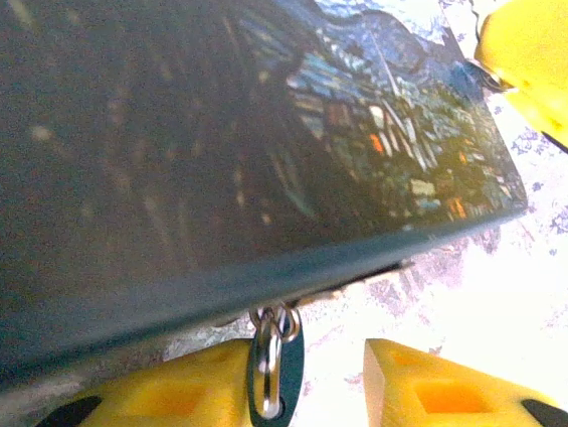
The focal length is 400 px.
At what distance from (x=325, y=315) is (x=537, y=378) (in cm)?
22.6

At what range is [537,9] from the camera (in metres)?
0.092

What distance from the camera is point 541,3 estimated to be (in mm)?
91

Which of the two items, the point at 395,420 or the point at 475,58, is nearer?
the point at 395,420

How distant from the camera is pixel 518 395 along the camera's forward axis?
0.062 m

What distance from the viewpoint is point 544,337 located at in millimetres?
322

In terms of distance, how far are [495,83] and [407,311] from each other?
11.4cm

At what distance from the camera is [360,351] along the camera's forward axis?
15.2 cm

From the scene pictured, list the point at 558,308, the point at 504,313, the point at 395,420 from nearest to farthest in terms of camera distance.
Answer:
the point at 395,420 → the point at 504,313 → the point at 558,308

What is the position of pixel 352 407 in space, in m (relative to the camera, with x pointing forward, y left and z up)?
(0.137, -0.024, -0.068)

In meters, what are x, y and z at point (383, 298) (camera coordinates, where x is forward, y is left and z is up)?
(0.176, -0.045, -0.038)

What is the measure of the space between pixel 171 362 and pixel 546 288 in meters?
0.424

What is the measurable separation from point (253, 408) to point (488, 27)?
0.368ft

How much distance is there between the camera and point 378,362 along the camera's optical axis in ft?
0.249

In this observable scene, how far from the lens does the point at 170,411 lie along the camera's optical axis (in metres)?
0.072

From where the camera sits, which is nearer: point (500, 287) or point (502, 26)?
point (502, 26)

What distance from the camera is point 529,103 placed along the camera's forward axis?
0.105m

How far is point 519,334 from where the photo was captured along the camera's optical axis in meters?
0.282

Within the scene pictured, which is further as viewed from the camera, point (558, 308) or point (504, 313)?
point (558, 308)

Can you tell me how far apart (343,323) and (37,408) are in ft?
0.332

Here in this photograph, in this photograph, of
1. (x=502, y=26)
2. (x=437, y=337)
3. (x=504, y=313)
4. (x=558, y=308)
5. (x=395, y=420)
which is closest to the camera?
(x=395, y=420)

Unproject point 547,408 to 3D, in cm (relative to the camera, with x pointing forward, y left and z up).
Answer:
(5.9, -4.1, -3.0)

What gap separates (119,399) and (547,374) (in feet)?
1.111
